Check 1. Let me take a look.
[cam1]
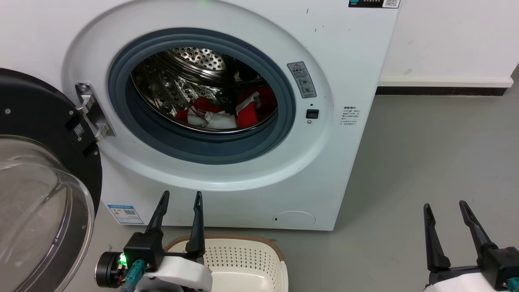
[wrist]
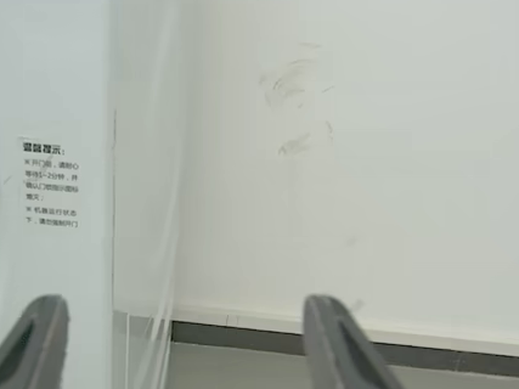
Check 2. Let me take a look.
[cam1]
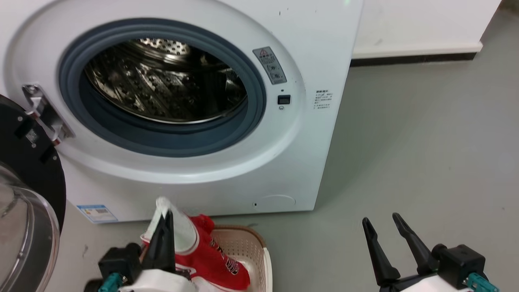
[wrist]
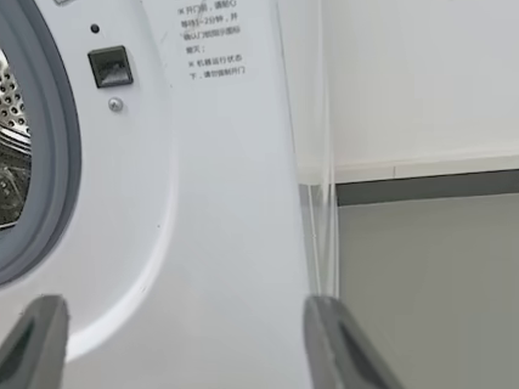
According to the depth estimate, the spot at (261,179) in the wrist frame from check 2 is 36 centimetres from the camera.
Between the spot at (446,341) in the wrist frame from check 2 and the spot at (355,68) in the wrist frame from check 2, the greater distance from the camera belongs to the spot at (355,68) in the wrist frame from check 2.
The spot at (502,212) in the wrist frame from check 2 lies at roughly 99 centimetres from the camera.
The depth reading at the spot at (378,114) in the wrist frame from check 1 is 93 centimetres.
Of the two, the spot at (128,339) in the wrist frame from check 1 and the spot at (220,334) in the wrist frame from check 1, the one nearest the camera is the spot at (128,339) in the wrist frame from check 1.
